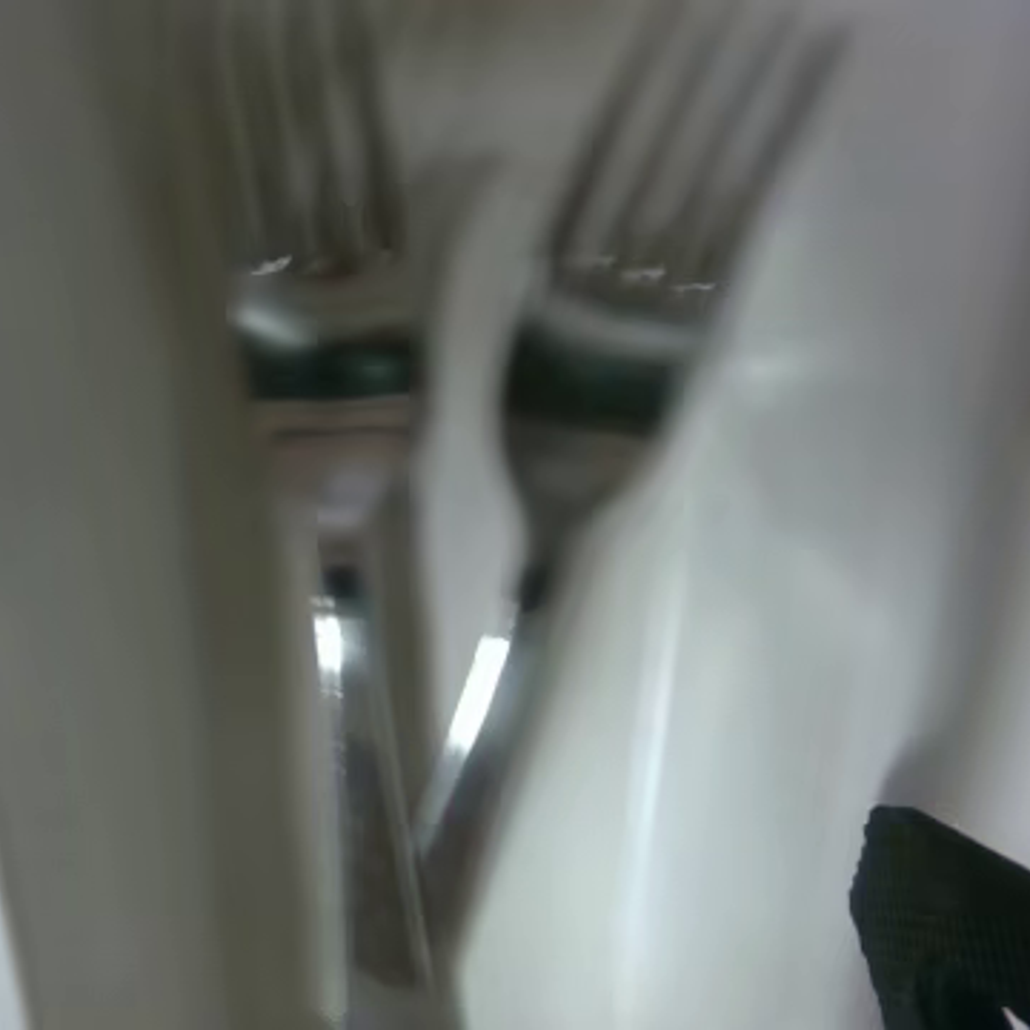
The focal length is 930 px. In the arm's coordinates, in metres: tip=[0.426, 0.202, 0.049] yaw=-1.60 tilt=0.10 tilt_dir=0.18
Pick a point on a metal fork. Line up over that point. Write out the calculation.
Metal fork: at (716, 87)
Going straight down, the gripper lands at: (408, 632)
Offset right in the picture ~ 0.038 m
Offset up in the picture ~ 0.077 m
Picture right, in the arm's axes = (cos(yaw), sin(yaw)) = (cos(-1.60), sin(-1.60)) = (-0.029, -1.000)
Picture up, in the arm's axes = (-sin(yaw), cos(yaw)) = (1.000, -0.029)
Move = offset right * picture right + offset up * picture up = 0.038 * (-0.029, -1.000) + 0.077 * (1.000, -0.029) = (0.076, -0.040) m
Target = tip + move = (0.426, 0.202) + (0.076, -0.040) = (0.502, 0.162) m
Distance to move = sqrt(0.076**2 + (-0.040)**2) = 0.086 m
Lined up before moving (within 0.02 m)? 0.086 >= 0.02, so no
